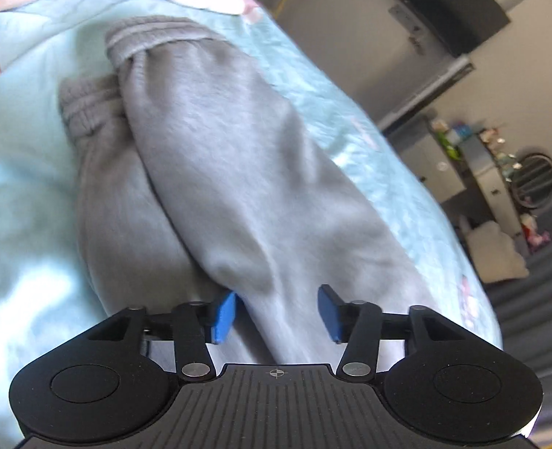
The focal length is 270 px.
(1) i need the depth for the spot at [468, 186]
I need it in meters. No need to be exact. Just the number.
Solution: 1.29
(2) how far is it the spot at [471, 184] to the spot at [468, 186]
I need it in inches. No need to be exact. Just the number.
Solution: 1
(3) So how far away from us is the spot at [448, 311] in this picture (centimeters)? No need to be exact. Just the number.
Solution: 39
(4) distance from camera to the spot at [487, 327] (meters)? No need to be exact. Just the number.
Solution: 0.54
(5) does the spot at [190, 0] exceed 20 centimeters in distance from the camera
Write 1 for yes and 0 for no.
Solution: 1
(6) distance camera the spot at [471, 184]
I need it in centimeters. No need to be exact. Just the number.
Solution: 127
